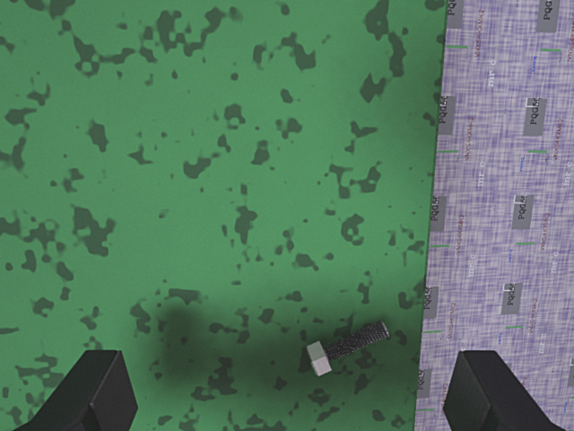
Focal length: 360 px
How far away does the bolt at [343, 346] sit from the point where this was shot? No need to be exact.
11 cm
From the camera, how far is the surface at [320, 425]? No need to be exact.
13 cm
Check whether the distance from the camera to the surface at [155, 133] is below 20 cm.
Yep
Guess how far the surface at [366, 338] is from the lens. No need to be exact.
11 cm
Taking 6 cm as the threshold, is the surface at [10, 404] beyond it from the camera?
Yep
